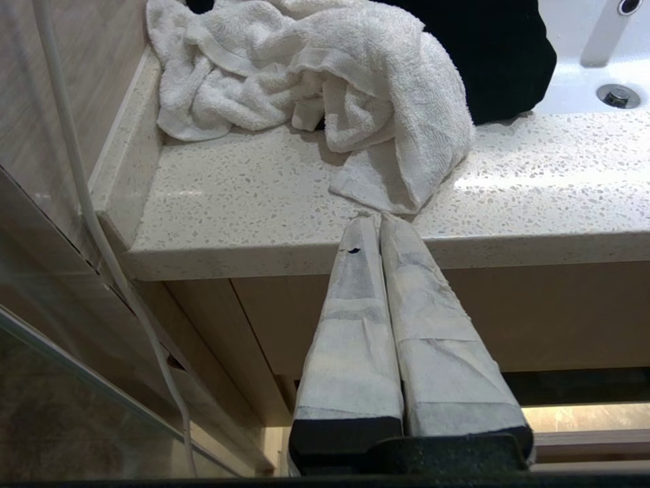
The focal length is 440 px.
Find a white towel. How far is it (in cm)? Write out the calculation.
Pixel: (261, 56)
Opposite edges: (147, 24), (471, 137)
Apparent size = √((471 - 147)² + (137 - 24)²) = 343 px
True size ≈ 27.6 cm
Depth = focal length · true size / apparent size = 440 · 27.6 / 343 = 35.4 cm
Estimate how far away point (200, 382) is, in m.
0.466
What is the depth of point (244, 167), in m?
0.337
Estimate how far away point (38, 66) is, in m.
0.232
